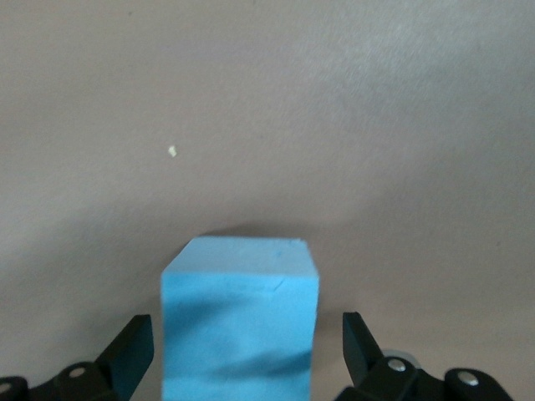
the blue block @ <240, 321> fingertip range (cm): 4.6
